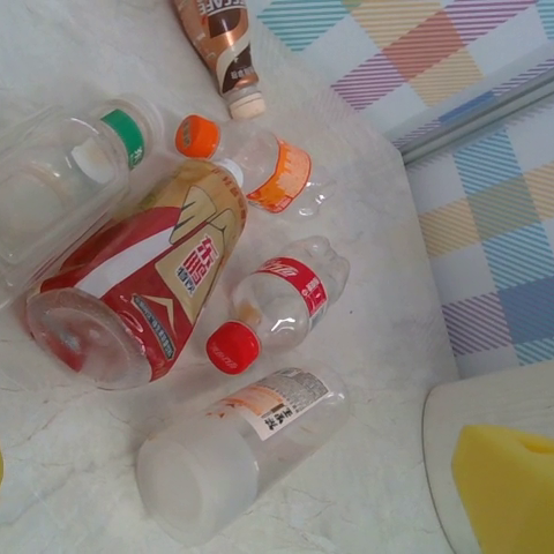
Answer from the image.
**Cropping in from just one edge, from which edge, bottom or top, would the bottle at column 279, row 302 survive longer than the white label at column 274, row 401? Answer in JSON.**
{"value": "bottom"}

**Which is nearer to bumping into the top border of the picture: the white label at column 274, row 401 or the bottle at column 279, row 302? Answer in JSON.**
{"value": "the bottle"}

